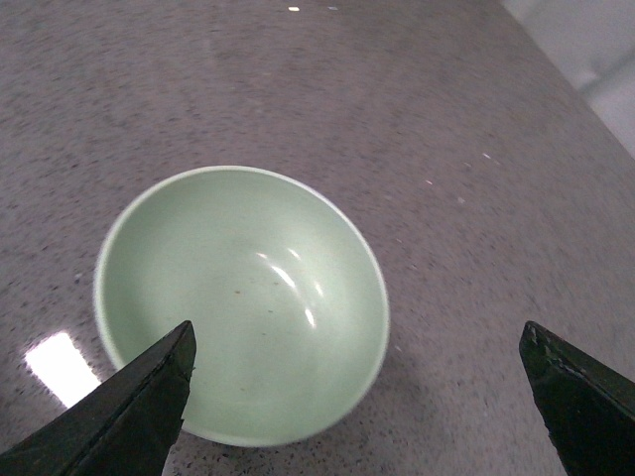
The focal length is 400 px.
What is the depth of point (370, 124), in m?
0.332
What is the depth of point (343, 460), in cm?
23.0
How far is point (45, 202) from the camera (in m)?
0.230
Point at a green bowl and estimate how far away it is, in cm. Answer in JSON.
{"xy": [241, 252], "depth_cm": 23.9}
